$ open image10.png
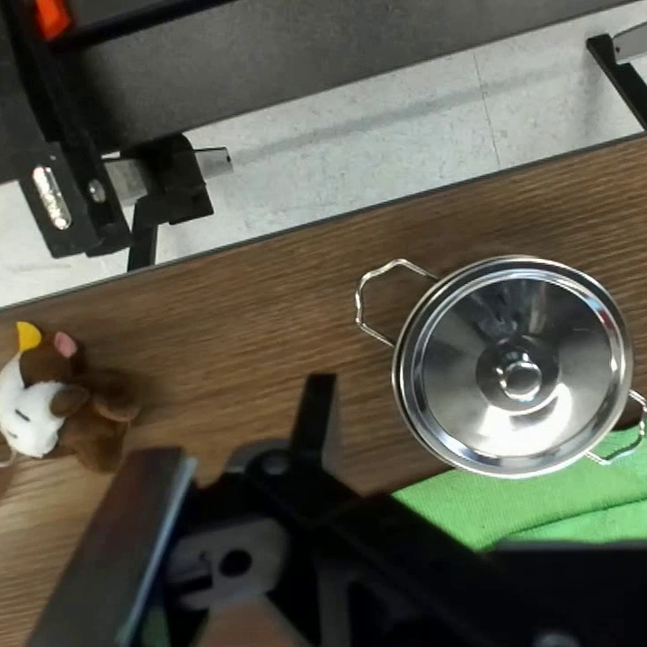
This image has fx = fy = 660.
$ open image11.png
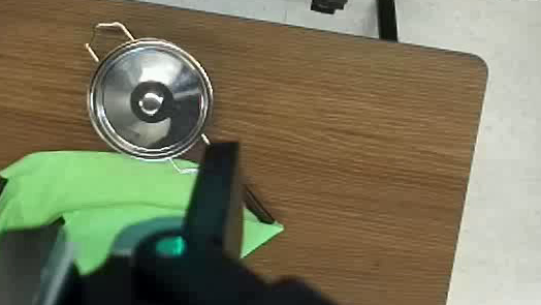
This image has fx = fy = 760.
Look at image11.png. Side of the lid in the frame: left.
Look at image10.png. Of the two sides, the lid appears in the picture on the right.
